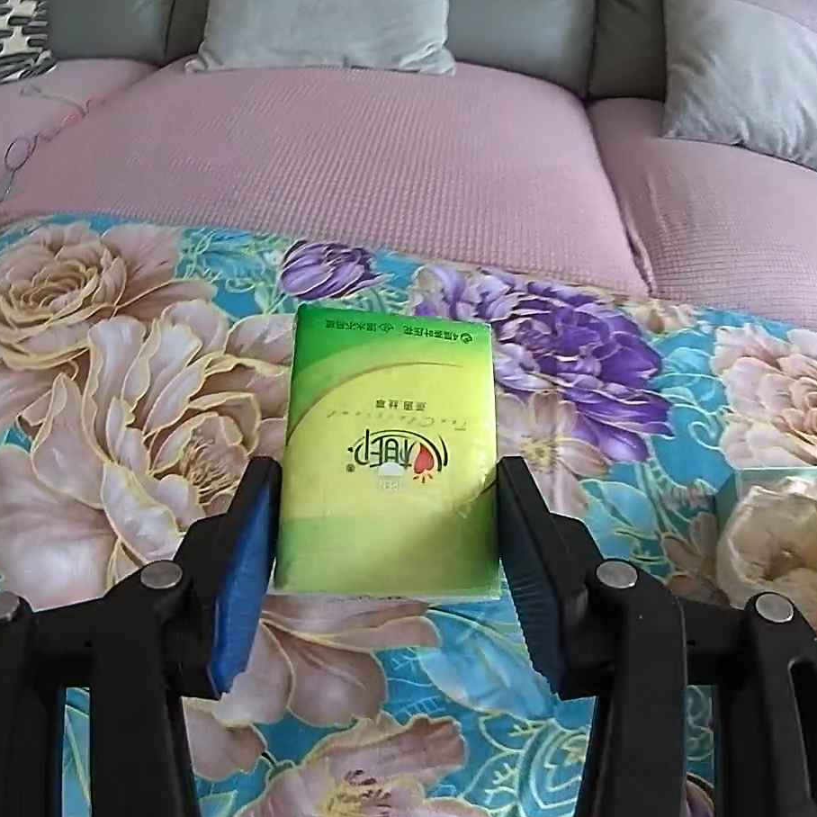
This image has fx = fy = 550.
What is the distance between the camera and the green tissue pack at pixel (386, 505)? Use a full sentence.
The green tissue pack at pixel (386, 505) is at a depth of 106 millimeters.
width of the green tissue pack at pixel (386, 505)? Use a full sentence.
The green tissue pack at pixel (386, 505) is roughly 43 millimeters across.
